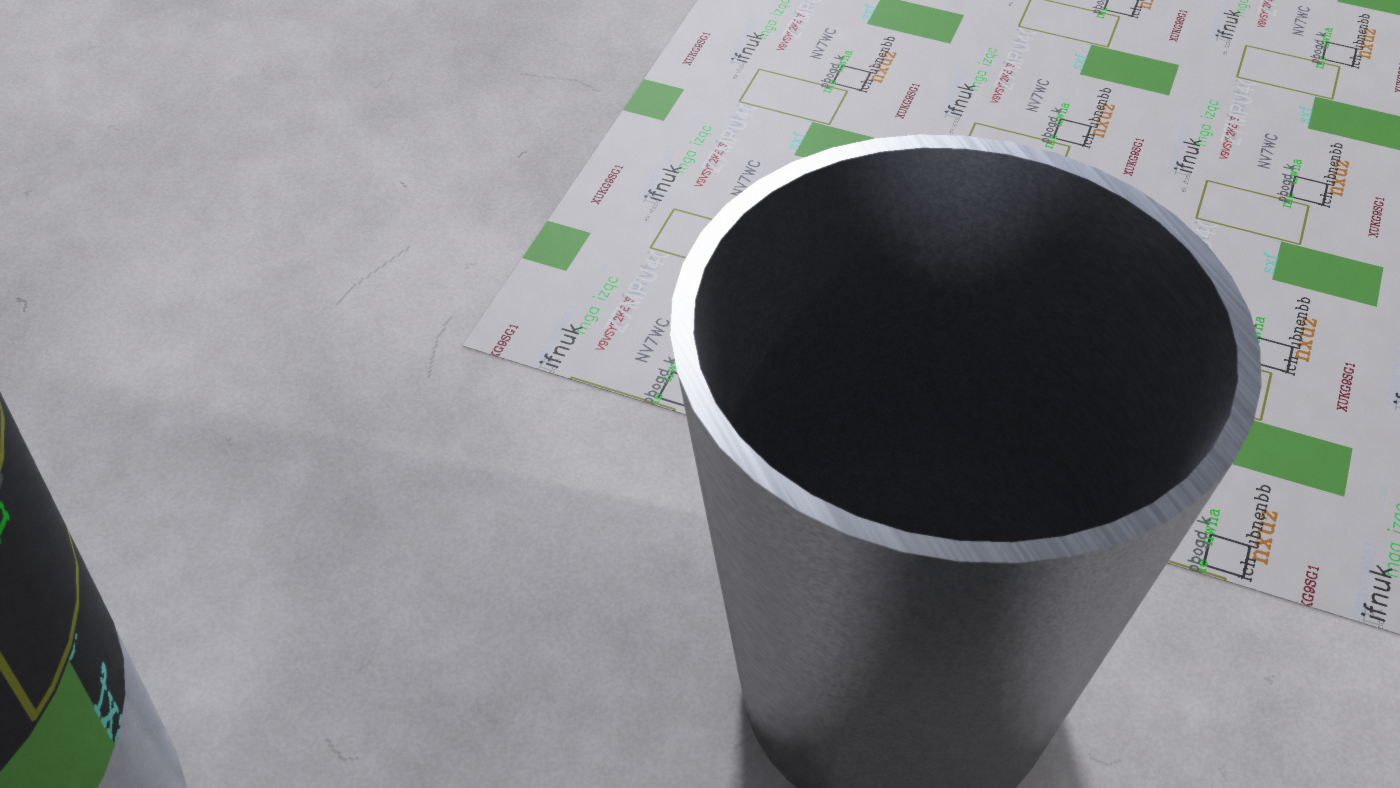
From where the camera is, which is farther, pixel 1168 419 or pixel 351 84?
pixel 351 84

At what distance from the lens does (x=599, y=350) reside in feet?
1.105

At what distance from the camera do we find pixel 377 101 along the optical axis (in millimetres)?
391

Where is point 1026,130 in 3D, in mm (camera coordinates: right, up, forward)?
(78, 63, 385)

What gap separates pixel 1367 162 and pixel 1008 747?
205 millimetres

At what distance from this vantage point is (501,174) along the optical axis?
0.374m

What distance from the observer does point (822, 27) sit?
41.1 centimetres

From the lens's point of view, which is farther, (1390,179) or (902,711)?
(1390,179)

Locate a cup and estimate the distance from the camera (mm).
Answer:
[952, 417], 273 mm

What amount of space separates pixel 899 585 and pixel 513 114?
22.3 centimetres

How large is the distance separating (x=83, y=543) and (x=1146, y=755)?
0.199m

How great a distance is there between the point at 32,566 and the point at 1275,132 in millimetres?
300

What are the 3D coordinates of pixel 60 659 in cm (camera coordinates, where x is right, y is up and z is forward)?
(-8.4, -3.5, 21.2)

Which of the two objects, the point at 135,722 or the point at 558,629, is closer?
the point at 135,722

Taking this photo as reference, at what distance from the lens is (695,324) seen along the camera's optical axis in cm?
21.7

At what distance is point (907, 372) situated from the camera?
26.7 centimetres

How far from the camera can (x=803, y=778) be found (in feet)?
0.870

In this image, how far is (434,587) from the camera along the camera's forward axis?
298 mm
